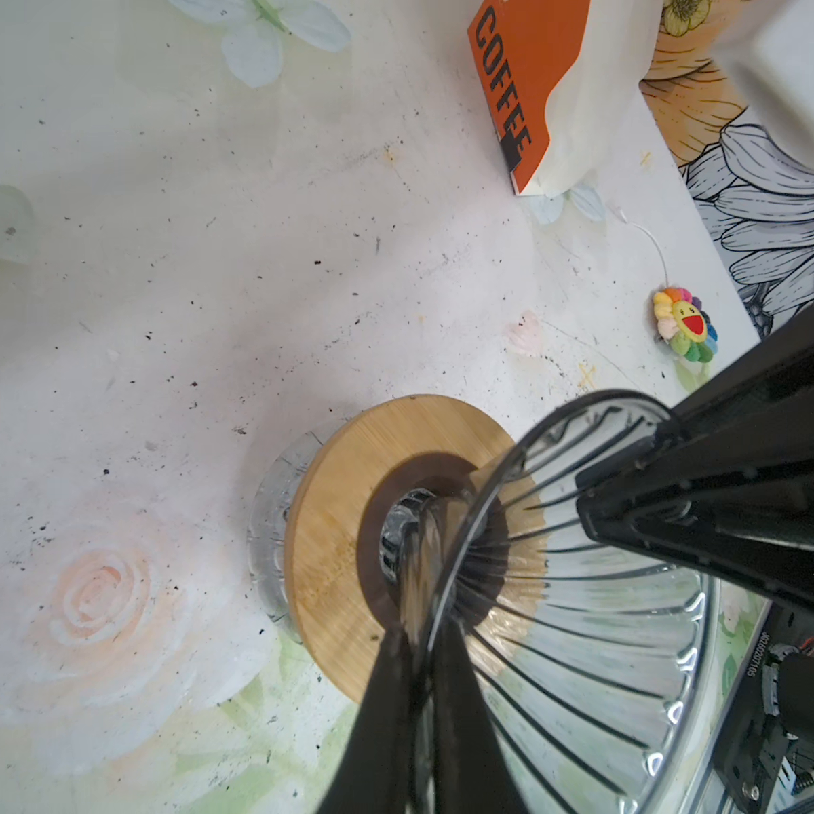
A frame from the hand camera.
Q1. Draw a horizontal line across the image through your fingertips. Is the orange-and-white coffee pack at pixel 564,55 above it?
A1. Yes

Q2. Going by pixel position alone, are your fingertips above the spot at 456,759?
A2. Yes

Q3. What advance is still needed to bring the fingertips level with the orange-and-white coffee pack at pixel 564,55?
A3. Roughly 27.0 centimeters

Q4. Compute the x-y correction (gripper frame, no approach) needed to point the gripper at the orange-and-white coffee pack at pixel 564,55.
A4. Right: 8.9 centimeters; up: 13.3 centimeters

